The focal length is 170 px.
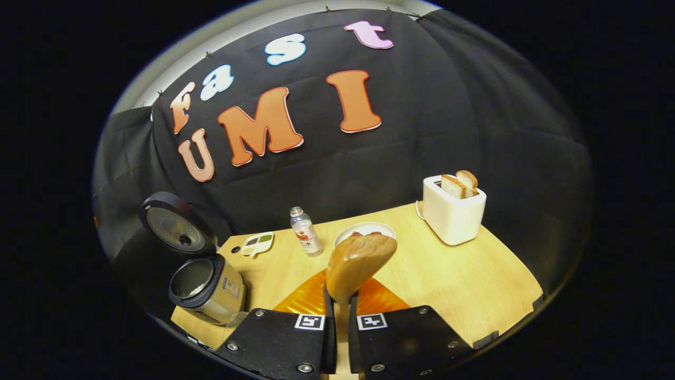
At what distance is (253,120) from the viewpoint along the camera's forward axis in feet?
1.910

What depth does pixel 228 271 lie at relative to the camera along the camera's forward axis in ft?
1.097

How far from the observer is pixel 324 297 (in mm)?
89

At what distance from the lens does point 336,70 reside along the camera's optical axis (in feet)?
1.620

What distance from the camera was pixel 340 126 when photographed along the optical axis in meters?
0.597

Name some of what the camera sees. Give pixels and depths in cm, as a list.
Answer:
- white plate (364, 231): 57.3 cm

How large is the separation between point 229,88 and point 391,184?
0.901 meters

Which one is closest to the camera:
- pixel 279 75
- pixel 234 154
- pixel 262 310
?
pixel 262 310

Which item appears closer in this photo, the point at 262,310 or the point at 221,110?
the point at 262,310

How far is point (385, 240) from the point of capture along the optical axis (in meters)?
0.090

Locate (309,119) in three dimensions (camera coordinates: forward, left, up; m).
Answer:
(0.586, 0.114, 0.320)

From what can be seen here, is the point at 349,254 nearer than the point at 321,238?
Yes

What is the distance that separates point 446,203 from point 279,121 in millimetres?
653

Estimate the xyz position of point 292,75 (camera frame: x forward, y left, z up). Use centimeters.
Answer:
(50.1, 18.5, 53.5)

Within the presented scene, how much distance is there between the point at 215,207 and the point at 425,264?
39.80 inches

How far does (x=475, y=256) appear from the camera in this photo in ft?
1.000

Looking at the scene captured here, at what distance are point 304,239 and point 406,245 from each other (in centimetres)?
31.0

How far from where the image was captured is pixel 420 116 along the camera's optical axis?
22.03 inches
